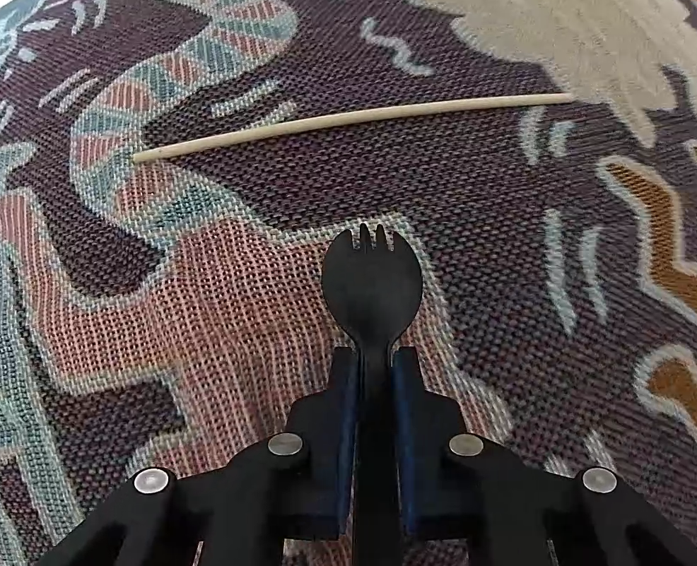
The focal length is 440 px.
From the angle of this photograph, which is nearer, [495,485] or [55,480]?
[495,485]

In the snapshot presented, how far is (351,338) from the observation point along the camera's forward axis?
0.128 metres

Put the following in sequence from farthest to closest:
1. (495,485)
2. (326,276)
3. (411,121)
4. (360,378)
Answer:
(411,121), (326,276), (360,378), (495,485)

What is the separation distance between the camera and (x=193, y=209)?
0.148 meters

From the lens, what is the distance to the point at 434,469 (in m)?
0.078

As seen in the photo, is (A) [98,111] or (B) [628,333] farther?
(A) [98,111]

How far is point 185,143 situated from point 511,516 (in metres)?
0.155

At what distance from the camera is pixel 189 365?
5.11 inches

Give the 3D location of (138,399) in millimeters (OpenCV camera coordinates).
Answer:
(-68, 39, 126)

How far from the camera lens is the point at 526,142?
0.157 metres

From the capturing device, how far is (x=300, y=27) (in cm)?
17.8

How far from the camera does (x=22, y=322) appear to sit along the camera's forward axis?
5.19 inches

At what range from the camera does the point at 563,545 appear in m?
0.063

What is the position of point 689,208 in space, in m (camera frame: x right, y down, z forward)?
(0.152, -0.030, 0.149)

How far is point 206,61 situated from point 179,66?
0.014 metres

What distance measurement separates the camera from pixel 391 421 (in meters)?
0.106

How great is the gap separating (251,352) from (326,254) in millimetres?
39

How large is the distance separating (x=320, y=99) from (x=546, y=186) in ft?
0.314

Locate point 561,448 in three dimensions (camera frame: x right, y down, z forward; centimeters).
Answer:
(6.7, 5.5, 12.1)

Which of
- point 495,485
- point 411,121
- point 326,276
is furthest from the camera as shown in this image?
point 411,121

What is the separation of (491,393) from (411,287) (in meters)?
0.042

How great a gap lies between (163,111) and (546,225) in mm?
161

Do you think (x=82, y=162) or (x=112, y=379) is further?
(x=82, y=162)
